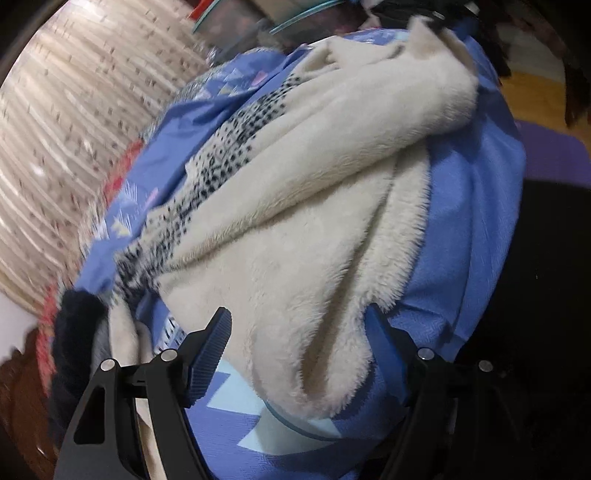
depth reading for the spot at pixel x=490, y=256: 12.2 cm
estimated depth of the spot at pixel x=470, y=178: 12.7 cm
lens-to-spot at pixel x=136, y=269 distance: 32.0 cm
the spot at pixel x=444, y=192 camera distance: 12.6 cm
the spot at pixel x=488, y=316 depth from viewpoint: 12.9 cm
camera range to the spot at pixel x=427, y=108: 11.0 cm
